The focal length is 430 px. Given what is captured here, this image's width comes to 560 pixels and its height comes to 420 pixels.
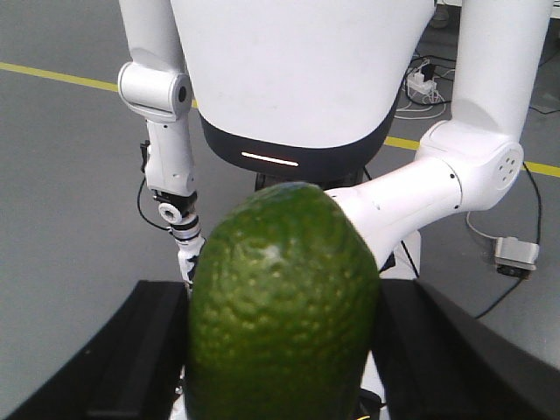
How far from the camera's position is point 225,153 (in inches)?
22.65

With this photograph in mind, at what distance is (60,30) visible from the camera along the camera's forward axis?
281.4 cm

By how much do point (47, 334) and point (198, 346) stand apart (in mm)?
1407

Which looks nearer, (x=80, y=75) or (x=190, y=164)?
(x=190, y=164)

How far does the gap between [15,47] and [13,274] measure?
1846 millimetres

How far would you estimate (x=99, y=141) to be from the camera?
1.937 metres

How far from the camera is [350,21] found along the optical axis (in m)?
0.408

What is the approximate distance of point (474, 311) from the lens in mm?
1261

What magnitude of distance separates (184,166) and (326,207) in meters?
0.696

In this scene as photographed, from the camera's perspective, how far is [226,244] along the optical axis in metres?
0.108

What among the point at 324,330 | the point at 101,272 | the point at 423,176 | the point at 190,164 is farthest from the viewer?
the point at 101,272

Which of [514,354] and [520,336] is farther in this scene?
[520,336]

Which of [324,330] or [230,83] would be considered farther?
[230,83]

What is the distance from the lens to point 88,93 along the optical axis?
2.235m

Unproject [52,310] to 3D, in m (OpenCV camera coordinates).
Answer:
(-0.705, 0.358, 1.349)

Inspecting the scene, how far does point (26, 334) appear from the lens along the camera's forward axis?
129.4 cm

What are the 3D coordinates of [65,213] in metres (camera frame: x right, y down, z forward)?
(-0.807, 0.072, 1.635)

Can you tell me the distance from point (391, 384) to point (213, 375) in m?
0.043

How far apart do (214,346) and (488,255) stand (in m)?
1.462

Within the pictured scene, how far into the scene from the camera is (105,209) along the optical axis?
5.379ft

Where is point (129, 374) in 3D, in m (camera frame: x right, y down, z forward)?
(-0.029, 0.035, 0.084)

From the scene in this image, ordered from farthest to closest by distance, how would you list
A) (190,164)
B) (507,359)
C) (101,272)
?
(101,272) → (190,164) → (507,359)

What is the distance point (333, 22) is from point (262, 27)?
71 mm
